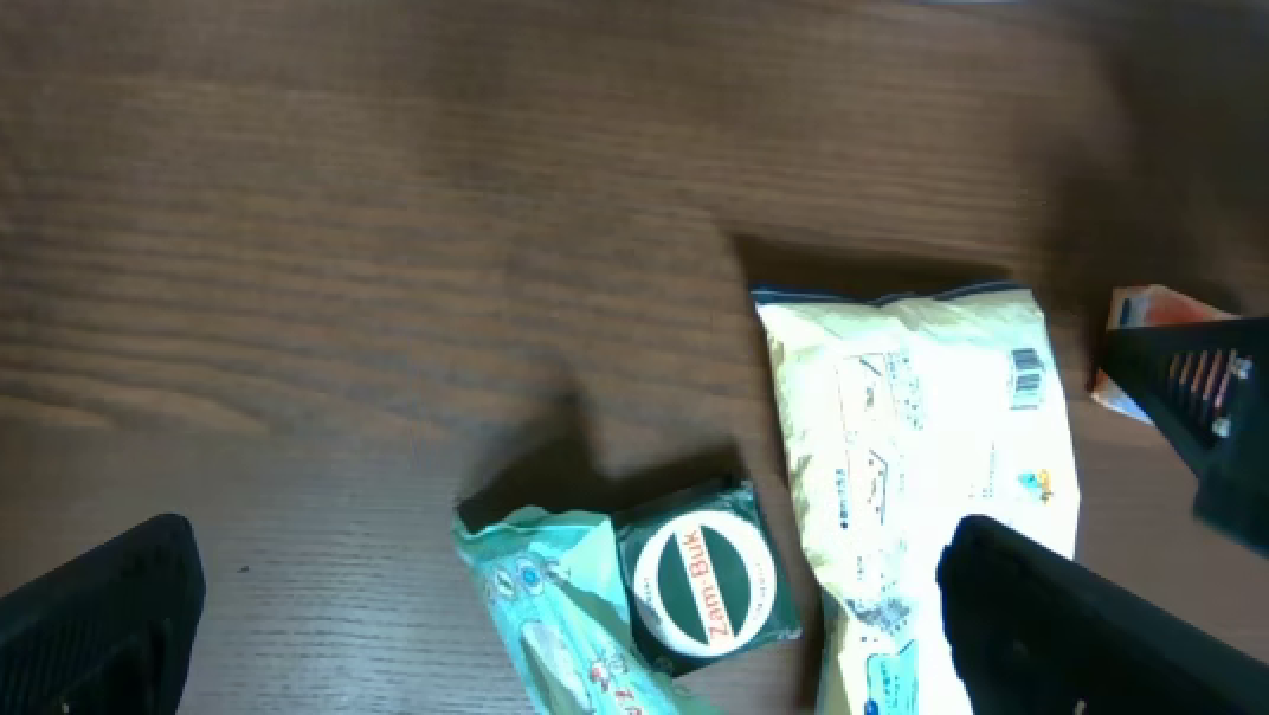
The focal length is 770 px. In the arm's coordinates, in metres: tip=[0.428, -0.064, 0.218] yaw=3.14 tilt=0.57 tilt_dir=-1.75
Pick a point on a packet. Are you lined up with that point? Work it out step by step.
Packet: pixel (919, 391)
Going straight down, the gripper lands at: (498, 430)
Offset right in the picture ≈ 0.148 m
Offset up in the picture ≈ 0.018 m
Picture right, in the arm's axes = (cos(yaw), sin(yaw)) = (cos(3.14), sin(3.14)) = (-1.000, 0.002)
Picture up, in the arm's axes = (-sin(yaw), cos(yaw)) = (-0.002, -1.000)
Move = offset right · picture right + offset up · picture up = 0.148 · (-1.000, 0.002) + 0.018 · (-0.002, -1.000) = (-0.148, -0.018) m
Goal = tip + move = (0.428, -0.064) + (-0.148, -0.018) = (0.280, -0.082) m
Length of the move = √((-0.148)² + (-0.018)²) = 0.149 m
Lined up (within 0.02 m)? 0.149 ≥ 0.02, so no
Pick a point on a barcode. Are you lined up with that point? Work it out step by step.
Barcode: pixel (1023, 358)
Going straight down, the gripper lands at: (498, 430)
Offset right in the picture ≈ 0.199 m
Offset up in the picture ≈ 0.030 m
Picture right, in the arm's axes = (cos(yaw), sin(yaw)) = (cos(3.14), sin(3.14)) = (-1.000, 0.002)
Picture up, in the arm's axes = (-sin(yaw), cos(yaw)) = (-0.002, -1.000)
Move = offset right · picture right + offset up · picture up = 0.199 · (-1.000, 0.002) + 0.030 · (-0.002, -1.000) = (-0.199, -0.030) m
Goal = tip + move = (0.428, -0.064) + (-0.199, -0.030) = (0.229, -0.094) m
Length of the move = √((-0.199)² + (-0.030)²) = 0.201 m
Lined up (within 0.02 m)? 0.201 ≥ 0.02, so no
